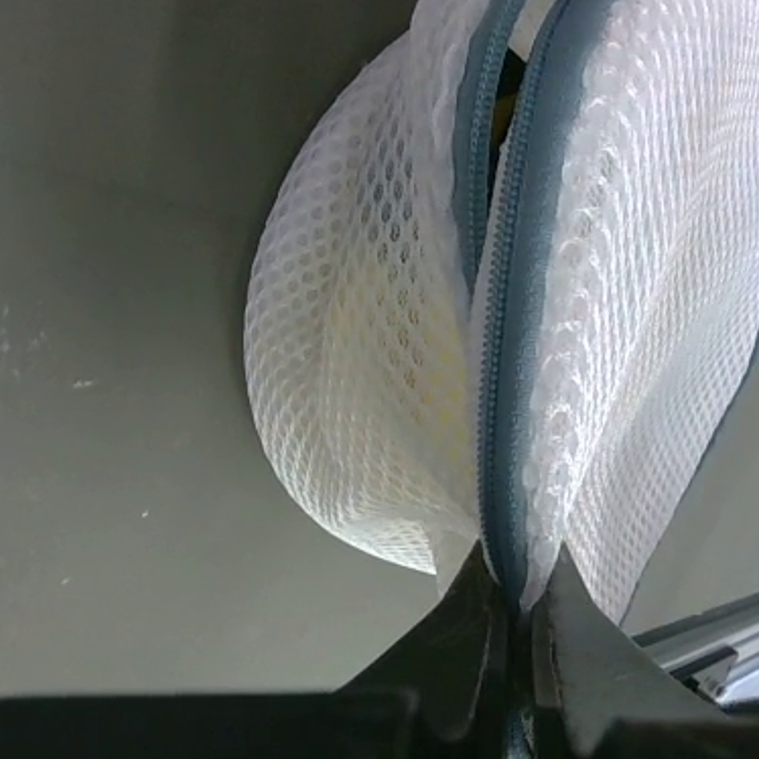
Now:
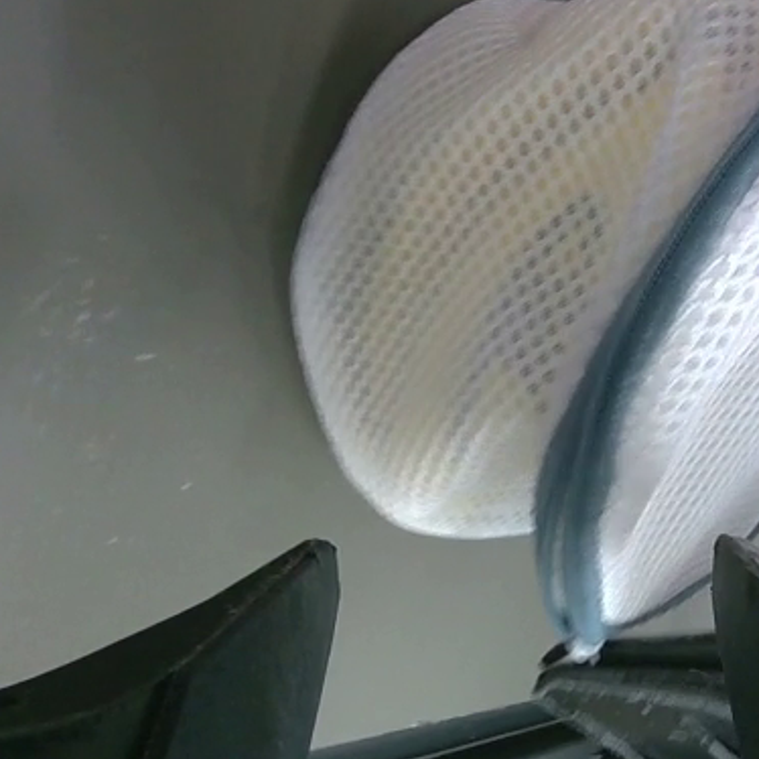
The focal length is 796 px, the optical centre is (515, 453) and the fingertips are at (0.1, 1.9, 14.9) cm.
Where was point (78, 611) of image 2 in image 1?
[31, 657]
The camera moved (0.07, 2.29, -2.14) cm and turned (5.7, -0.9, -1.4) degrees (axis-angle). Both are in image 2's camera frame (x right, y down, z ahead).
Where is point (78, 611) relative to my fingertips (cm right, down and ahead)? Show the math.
Same point in image 1: (31, 657)
Lens distortion: small
With the camera's turn undone = (31, 657) rotated by (-5.7, 0.9, 1.4) degrees = (28, 729)
Shift in y = 729 - 611 = 118 px
Pixels from centre = 729 - 453 = 276 px
Depth = (focal length * move down - pixels from centre * move ahead) / shift = (796 * 2.29 - 276 * (-2.14)) / 118 = (1822.84 - (-590.64)) / 118 = 2413.48 / 118 = 20.5 cm
Right of the camera ≈ -11.5 cm
Down from the camera ≈ 4.1 cm
From the fingertips = (right, down, depth) - fingertips = (-11.5, 4.1, 20.5) - (0.1, 1.9, 14.9) = (-11.6, 2.2, 5.6) cm
Between the fingers? no
